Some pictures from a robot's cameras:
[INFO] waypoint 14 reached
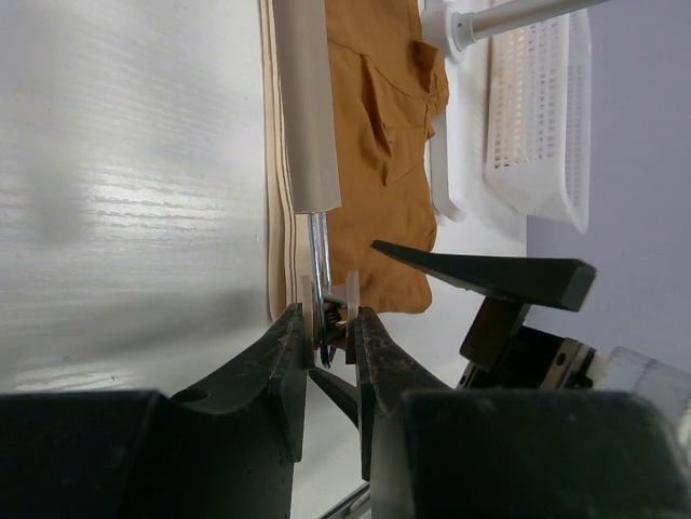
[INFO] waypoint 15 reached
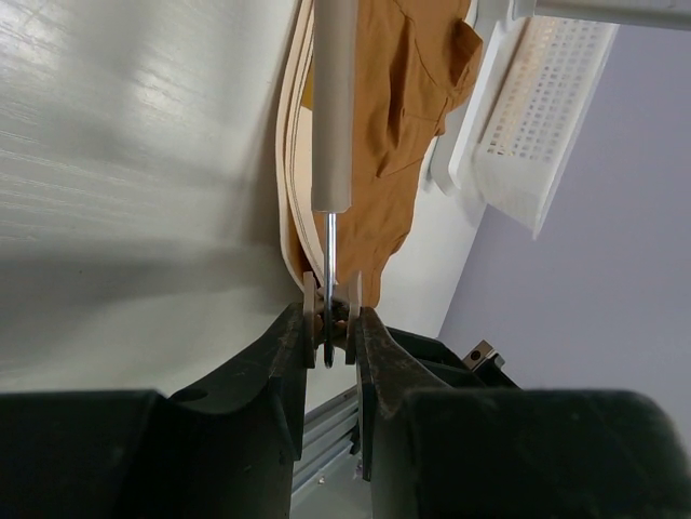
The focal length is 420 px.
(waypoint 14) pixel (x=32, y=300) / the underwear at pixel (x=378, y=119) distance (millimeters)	261
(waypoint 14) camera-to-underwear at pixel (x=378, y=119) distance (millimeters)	332
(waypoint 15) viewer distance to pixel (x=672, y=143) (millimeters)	722
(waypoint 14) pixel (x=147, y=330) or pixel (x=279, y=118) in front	pixel (x=147, y=330)
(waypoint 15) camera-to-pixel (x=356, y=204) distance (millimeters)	269
